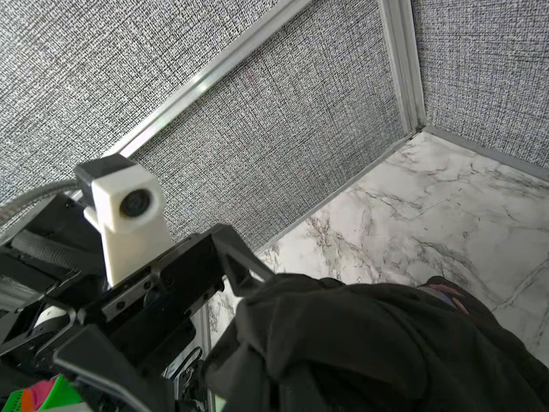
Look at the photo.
### Is pixel (115,190) more than 11 inches from where the picture was taken?
A. No
B. Yes
A. No

### How far back from the lens is pixel (158,352)?
A. 6.9 inches
B. 15.2 inches
A. 6.9 inches

### From where the camera stands, is pixel (92,132) or pixel (482,255) closer?
A. pixel (482,255)
B. pixel (92,132)
A. pixel (482,255)

### From this vantage point, how far off is pixel (446,232)?
A. 16.4 inches
B. 32.7 inches
C. 8.2 inches
D. 65.2 inches
A. 16.4 inches

